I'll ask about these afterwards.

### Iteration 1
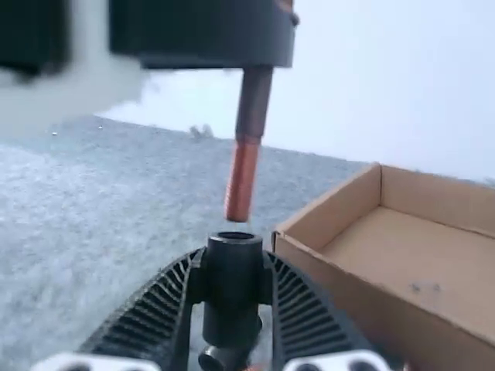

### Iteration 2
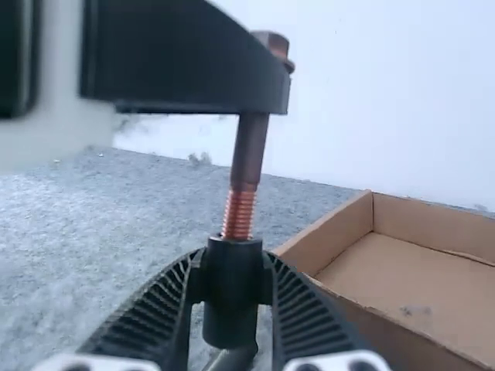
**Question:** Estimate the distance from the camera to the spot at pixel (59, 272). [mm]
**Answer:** Approximately 287 mm.

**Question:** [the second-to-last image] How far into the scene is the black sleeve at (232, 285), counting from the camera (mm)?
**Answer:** Approximately 114 mm.

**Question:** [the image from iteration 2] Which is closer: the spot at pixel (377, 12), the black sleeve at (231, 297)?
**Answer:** The black sleeve at (231, 297).

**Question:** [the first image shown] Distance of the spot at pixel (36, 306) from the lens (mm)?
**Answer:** Approximately 221 mm.

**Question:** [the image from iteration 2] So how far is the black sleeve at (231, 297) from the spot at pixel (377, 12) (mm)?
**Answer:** Approximately 400 mm.

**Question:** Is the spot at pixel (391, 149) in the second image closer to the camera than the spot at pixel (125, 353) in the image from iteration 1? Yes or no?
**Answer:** No.

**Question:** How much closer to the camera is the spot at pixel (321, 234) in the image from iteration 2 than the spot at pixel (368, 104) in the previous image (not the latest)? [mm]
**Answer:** 158 mm.

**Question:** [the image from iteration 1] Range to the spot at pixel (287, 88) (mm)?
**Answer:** Approximately 482 mm.

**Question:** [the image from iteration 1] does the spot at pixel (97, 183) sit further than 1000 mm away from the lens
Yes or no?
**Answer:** No.

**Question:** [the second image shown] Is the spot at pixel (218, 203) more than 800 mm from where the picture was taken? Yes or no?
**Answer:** No.

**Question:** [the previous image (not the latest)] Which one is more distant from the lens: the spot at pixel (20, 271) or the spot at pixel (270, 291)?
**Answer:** The spot at pixel (20, 271).

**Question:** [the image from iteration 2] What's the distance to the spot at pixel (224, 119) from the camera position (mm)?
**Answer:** Approximately 547 mm.

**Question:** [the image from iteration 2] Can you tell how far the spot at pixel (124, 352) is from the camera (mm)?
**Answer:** Approximately 77 mm.

